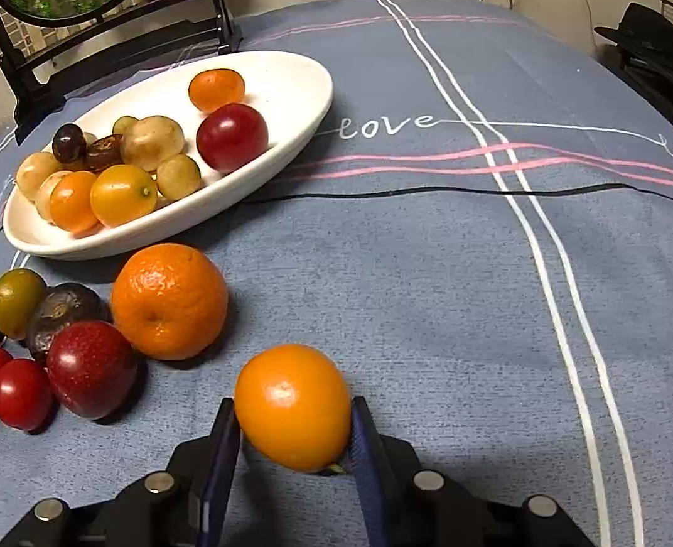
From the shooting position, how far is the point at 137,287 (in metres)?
0.12

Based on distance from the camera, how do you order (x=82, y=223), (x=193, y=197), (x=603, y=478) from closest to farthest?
(x=603, y=478)
(x=193, y=197)
(x=82, y=223)

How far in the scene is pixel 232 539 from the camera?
9.8 centimetres

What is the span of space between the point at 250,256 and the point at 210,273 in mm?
44

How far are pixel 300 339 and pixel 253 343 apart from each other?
1.9cm

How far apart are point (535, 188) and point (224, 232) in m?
0.16

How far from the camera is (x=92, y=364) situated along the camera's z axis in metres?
0.11

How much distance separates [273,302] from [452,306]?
0.07 m

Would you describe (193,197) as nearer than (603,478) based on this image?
No

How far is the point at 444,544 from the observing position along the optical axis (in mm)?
54

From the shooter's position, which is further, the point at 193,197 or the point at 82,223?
the point at 82,223

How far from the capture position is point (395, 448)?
3.49 inches

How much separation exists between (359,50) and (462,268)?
28.9cm

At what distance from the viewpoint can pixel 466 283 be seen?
15.3cm

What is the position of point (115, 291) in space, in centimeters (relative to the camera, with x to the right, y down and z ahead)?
(-8.1, 0.5, 12.7)

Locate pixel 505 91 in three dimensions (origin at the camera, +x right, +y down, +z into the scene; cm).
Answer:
(13.3, -14.2, 25.6)

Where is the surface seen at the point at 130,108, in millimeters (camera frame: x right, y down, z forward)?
(-190, -162, 306)

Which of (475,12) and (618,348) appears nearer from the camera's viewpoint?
(618,348)

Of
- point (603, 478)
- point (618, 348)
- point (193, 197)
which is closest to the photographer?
point (603, 478)

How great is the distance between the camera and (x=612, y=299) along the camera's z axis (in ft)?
0.46

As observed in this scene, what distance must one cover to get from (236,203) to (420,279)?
0.11 metres

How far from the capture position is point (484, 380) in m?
0.13

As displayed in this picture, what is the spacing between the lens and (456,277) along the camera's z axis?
0.15 metres
